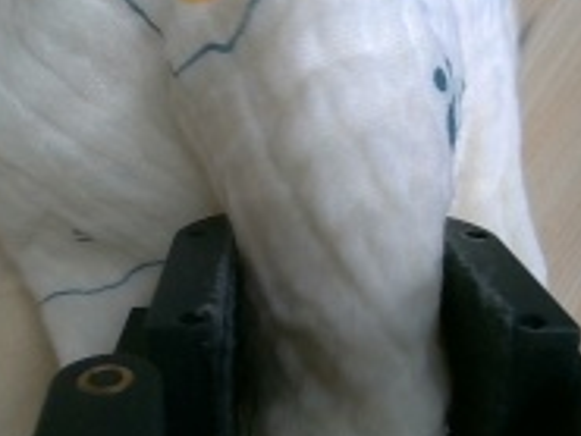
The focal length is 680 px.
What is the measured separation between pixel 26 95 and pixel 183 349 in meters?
0.044

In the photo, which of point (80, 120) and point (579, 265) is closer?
point (80, 120)

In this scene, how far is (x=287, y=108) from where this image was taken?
8.0 centimetres

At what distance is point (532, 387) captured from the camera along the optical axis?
0.072 m

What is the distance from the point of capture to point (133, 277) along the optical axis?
0.103m

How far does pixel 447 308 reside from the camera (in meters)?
0.086

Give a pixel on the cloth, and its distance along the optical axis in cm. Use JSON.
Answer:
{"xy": [296, 120], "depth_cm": 8.0}

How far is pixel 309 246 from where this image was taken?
81mm

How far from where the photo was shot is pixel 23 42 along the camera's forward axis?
91 millimetres

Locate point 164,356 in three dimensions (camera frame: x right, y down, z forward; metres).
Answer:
(-0.013, 0.014, 0.070)

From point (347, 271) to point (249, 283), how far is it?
1.4 centimetres

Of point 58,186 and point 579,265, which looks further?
point 579,265

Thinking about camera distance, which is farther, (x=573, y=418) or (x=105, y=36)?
(x=105, y=36)

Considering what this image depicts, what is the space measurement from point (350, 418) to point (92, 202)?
46 mm

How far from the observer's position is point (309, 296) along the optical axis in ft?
0.269

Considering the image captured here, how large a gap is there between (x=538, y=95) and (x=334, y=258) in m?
0.176

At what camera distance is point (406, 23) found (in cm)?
8.1

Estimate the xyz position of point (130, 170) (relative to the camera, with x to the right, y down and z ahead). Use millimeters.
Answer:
(-22, -7, 94)
